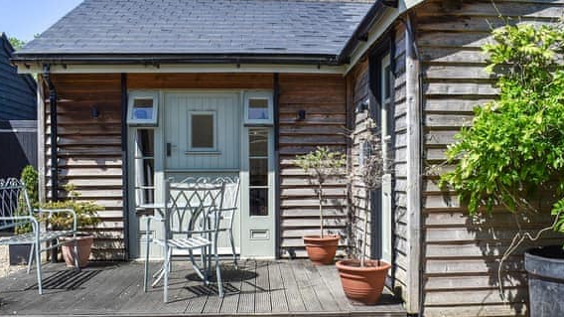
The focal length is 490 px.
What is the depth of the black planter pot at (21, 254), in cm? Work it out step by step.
Edges: (8, 254), (29, 254)
True size: about 25.7 cm
Size in the image = 29 - 8 = 21 px
Distance from the camera = focal length * true size / size in the image = 490 * 25.7 / 21 = 599.7 cm
